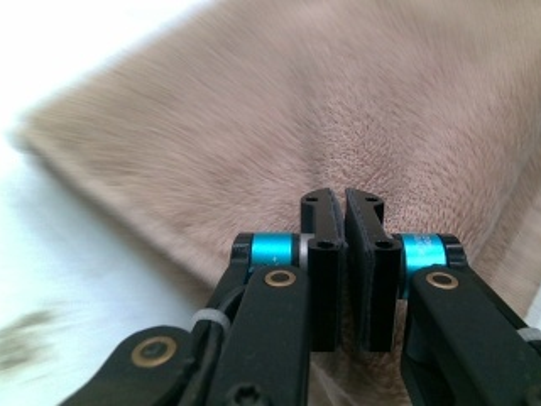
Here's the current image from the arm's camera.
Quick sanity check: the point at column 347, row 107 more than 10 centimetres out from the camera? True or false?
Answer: true
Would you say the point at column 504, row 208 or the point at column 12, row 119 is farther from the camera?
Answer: the point at column 12, row 119
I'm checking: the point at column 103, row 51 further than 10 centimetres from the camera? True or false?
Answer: true
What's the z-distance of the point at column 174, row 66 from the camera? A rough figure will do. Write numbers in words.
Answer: eighteen centimetres
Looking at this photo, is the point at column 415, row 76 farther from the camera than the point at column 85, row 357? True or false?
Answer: true
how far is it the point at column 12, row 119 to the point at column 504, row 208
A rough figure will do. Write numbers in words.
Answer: twenty-three centimetres
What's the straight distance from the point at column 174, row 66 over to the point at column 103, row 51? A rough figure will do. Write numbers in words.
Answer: six centimetres
